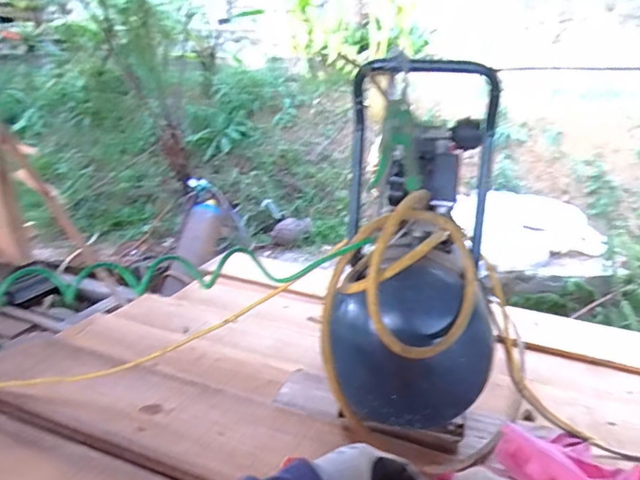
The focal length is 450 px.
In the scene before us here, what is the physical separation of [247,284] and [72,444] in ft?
2.31

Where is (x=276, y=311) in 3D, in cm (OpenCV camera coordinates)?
(-13.4, 22.8, 145.0)

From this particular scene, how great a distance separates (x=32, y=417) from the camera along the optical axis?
0.98 metres

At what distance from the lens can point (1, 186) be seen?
210.9cm

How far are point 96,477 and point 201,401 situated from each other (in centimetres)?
21.7

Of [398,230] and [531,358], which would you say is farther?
[531,358]

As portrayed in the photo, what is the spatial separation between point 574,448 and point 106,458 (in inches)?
34.14

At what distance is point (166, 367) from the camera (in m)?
1.13

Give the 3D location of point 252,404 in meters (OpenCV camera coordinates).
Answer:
(-0.136, 0.337, 0.937)

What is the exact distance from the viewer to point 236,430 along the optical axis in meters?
0.89

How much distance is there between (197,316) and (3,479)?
2.266 ft

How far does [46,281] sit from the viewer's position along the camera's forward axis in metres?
2.48

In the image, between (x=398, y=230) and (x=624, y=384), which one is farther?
(x=624, y=384)

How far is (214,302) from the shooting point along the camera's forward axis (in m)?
1.52

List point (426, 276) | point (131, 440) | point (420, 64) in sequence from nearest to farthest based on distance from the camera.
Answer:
point (420, 64)
point (426, 276)
point (131, 440)

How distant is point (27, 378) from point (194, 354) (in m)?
0.38

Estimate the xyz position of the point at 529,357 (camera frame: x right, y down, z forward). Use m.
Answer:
(0.562, 0.314, 1.163)

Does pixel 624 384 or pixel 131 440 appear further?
pixel 624 384

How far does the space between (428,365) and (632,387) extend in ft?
2.40

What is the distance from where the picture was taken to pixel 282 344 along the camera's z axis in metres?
1.27

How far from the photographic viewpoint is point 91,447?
0.89m

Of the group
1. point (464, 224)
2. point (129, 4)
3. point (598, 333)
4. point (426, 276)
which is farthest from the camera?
point (464, 224)

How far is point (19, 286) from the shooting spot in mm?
2447
